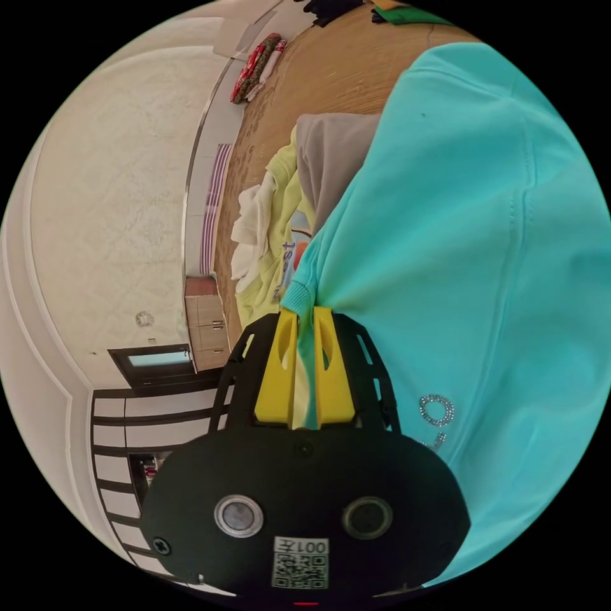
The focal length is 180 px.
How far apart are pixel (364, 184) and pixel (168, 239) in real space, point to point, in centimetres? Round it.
203
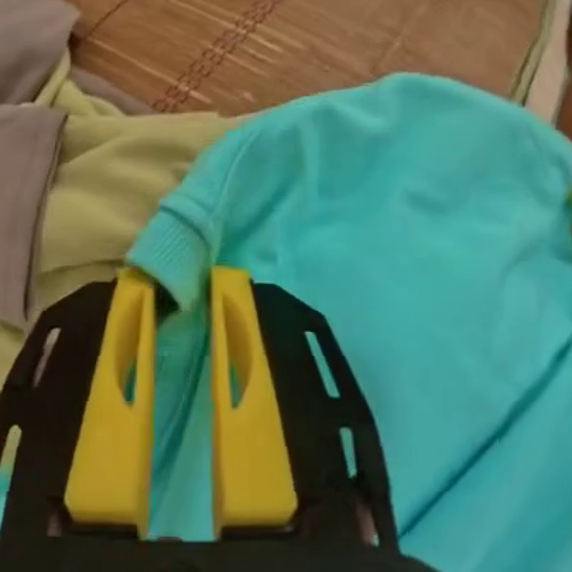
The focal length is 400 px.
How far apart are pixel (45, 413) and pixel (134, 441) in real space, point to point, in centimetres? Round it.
2
